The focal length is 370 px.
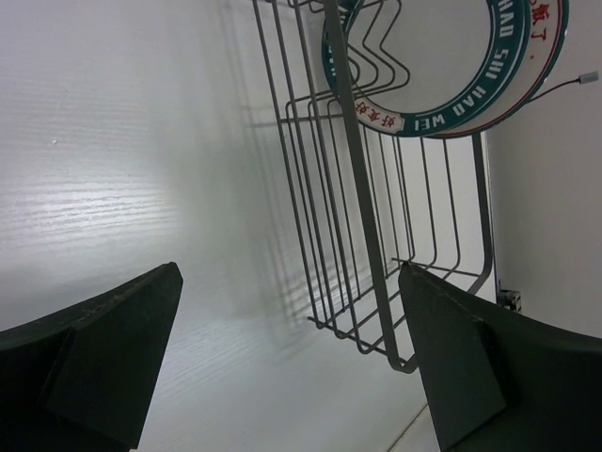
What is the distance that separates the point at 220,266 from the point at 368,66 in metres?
0.268

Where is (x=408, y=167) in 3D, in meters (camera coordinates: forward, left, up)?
(0.524, -0.148, 0.084)

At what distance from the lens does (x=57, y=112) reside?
20.8 cm

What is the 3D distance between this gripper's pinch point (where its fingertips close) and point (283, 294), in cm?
19.7

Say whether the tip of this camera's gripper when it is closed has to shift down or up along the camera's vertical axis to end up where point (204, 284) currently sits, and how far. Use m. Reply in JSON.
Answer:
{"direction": "down", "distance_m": 0.026}

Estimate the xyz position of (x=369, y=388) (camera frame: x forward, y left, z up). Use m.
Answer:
(0.443, -0.078, -0.195)

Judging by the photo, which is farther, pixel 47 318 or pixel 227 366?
pixel 227 366

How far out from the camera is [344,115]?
237 millimetres

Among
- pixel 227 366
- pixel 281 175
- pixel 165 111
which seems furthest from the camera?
pixel 281 175

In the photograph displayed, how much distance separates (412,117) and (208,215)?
0.798 feet

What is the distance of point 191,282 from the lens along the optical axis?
27.0 cm

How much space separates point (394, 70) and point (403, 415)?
0.445 m

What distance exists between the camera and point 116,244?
231mm

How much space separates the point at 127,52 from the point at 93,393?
0.223m

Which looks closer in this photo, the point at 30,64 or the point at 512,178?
the point at 30,64

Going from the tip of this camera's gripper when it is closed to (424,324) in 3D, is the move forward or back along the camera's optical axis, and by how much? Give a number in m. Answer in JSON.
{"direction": "back", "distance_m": 0.031}

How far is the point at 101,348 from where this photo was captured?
0.299 feet

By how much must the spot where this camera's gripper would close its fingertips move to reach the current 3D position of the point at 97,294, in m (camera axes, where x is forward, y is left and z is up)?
(0.073, 0.119, -0.023)

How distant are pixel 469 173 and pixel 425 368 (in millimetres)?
677

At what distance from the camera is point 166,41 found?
0.257 metres

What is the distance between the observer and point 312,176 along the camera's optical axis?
0.370m

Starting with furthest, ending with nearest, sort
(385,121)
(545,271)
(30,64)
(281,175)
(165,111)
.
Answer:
1. (545,271)
2. (385,121)
3. (281,175)
4. (165,111)
5. (30,64)

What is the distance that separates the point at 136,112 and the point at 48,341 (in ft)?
0.666

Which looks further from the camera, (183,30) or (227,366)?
(227,366)

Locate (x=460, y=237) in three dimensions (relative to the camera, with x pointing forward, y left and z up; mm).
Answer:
(672, -285, -21)

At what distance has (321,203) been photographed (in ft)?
1.244

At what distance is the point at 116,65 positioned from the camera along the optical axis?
23.1 centimetres
